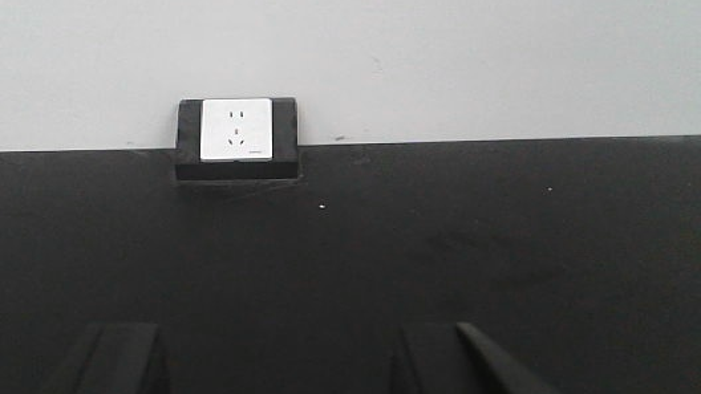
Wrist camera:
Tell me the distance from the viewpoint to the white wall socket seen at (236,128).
The depth is 30.8 in.
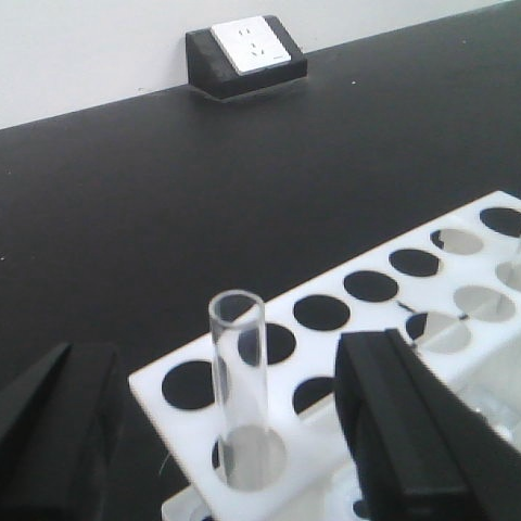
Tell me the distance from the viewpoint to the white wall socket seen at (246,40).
The depth is 28.7 in.
